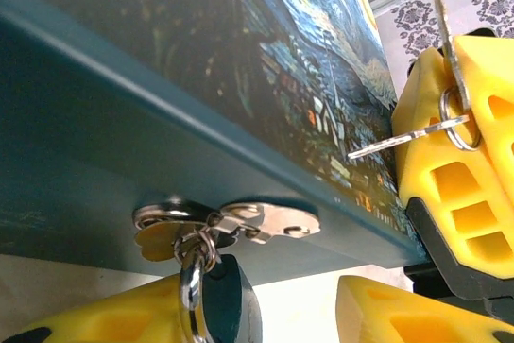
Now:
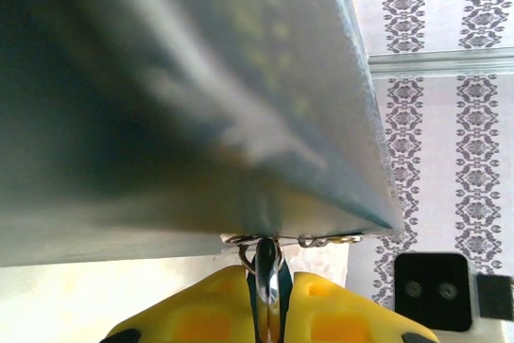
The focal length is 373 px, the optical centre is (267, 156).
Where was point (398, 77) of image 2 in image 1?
[399, 3]
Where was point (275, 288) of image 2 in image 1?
moved
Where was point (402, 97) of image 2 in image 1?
[412, 22]
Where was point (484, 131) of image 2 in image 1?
[513, 17]
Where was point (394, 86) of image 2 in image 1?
[399, 14]
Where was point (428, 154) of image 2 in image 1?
hidden
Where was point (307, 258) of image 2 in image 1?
hidden
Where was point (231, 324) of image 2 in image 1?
on the gripper
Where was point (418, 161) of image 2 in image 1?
hidden
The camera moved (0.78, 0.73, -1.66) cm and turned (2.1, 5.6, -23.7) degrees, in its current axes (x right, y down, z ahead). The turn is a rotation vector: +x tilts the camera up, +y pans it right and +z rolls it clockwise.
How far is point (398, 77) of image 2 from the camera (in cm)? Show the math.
In image 1: (399, 3)
Lens distortion: small
Without the rotation = (399, 3) rotated by (-2.1, -5.6, 23.7) degrees = (404, 79)
Disparity in x = 404 - 398 = 6 px, too small to triangulate
Depth ≈ 78.7 cm
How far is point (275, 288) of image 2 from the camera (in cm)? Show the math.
In image 1: it moved, so can't triangulate
Depth ≈ 7.5 cm
